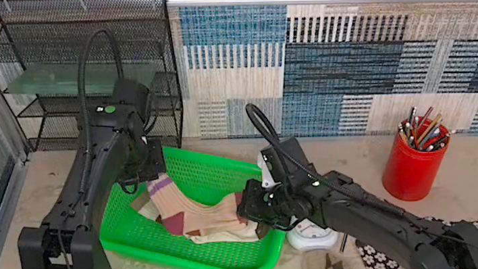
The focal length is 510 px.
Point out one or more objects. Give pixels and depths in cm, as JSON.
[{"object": "red pencil cup", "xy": [412, 159], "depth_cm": 101.0}]
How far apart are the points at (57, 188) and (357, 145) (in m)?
0.702
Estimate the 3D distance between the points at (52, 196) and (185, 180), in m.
0.304
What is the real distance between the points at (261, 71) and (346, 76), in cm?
19.0
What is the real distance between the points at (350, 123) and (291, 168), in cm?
49.5
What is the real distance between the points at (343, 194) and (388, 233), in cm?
9.3
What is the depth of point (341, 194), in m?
0.710
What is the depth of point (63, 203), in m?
0.636
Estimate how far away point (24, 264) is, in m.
0.607
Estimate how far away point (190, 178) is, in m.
1.106
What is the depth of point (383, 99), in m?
1.194
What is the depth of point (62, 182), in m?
1.158
